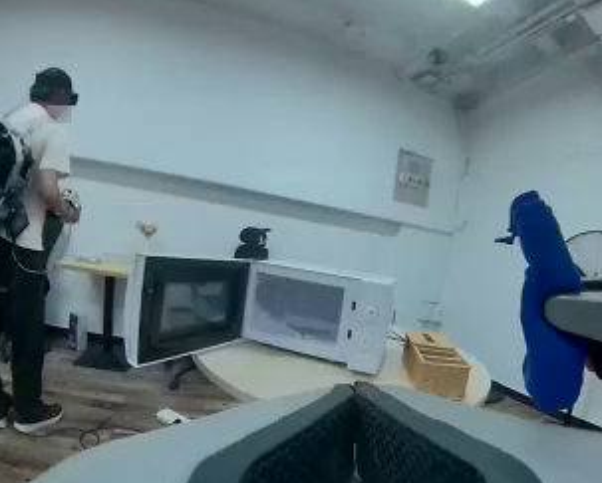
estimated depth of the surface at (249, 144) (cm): 254.9
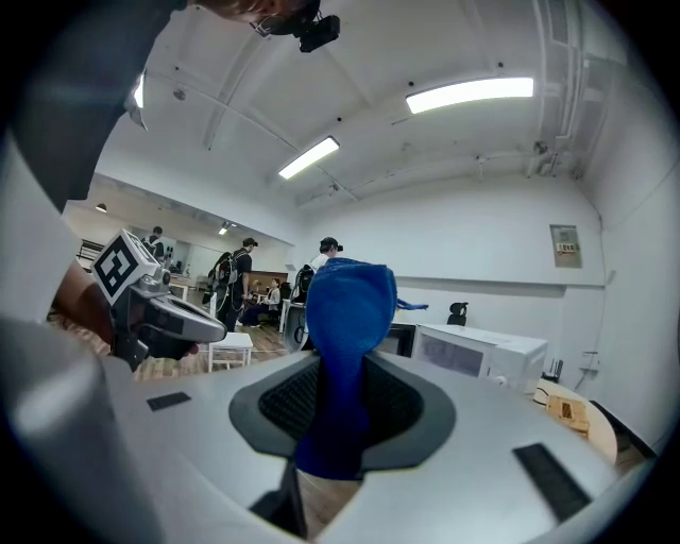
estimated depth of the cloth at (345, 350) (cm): 9.8
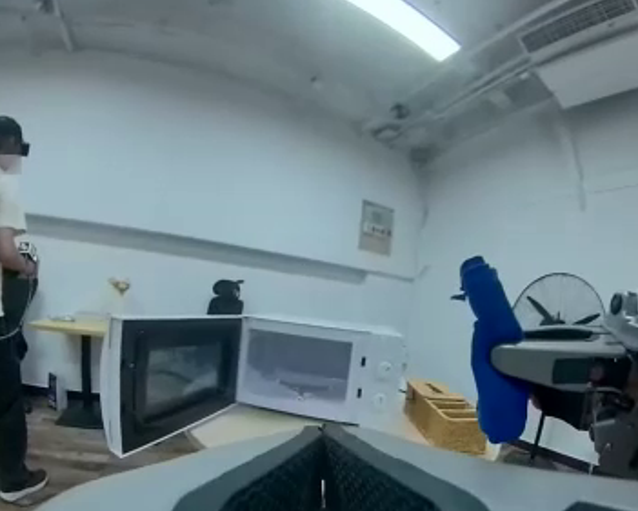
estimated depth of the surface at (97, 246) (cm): 191.0
